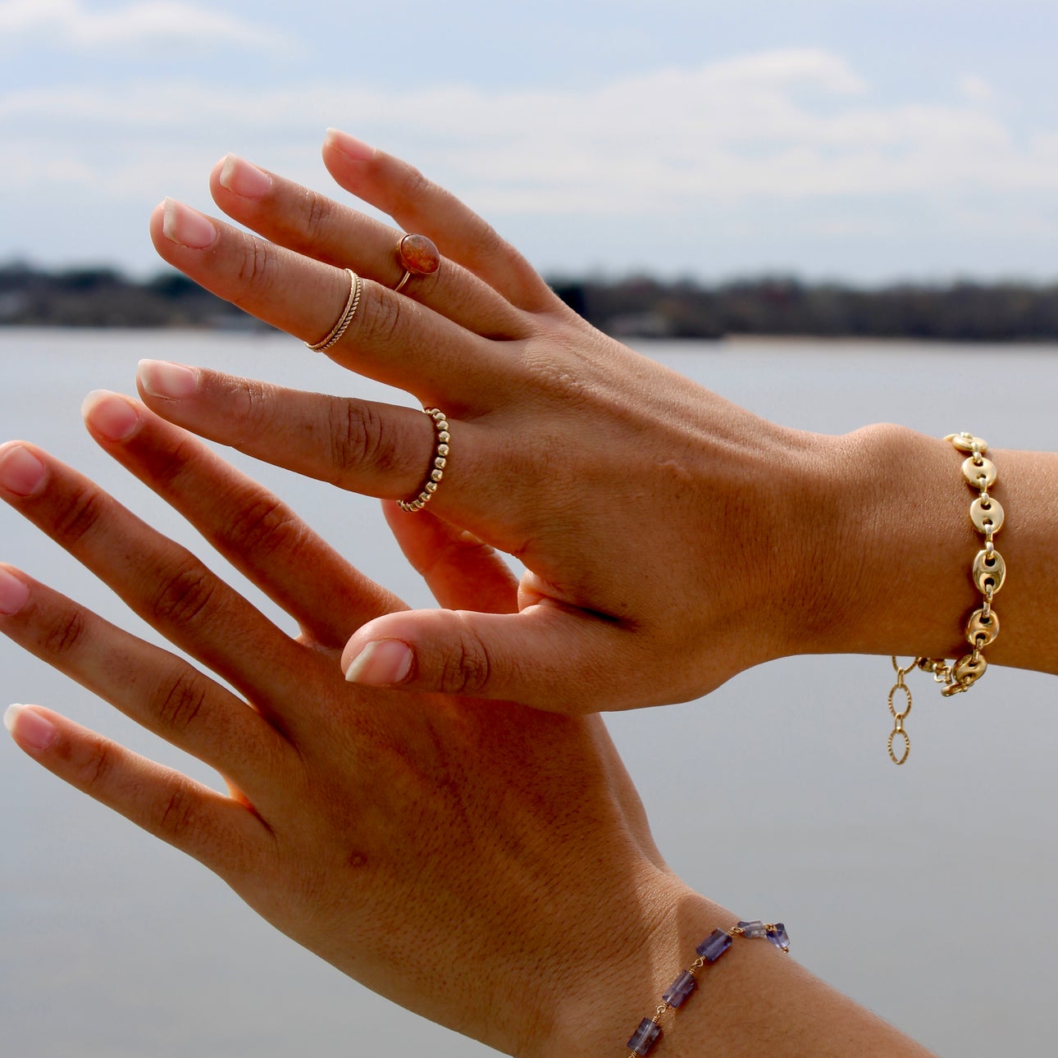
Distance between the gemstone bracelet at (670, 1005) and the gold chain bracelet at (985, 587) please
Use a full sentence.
The actual distance between the gemstone bracelet at (670, 1005) and the gold chain bracelet at (985, 587) is close to 5.2 in.
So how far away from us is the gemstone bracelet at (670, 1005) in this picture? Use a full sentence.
The camera sees the gemstone bracelet at (670, 1005) at a depth of 16.9 in.
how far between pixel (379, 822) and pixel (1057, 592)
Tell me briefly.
The distance from pixel (379, 822) to pixel (1057, 592) is 6.9 in.
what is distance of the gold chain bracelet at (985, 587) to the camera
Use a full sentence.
The gold chain bracelet at (985, 587) sits 18.9 in from the camera.
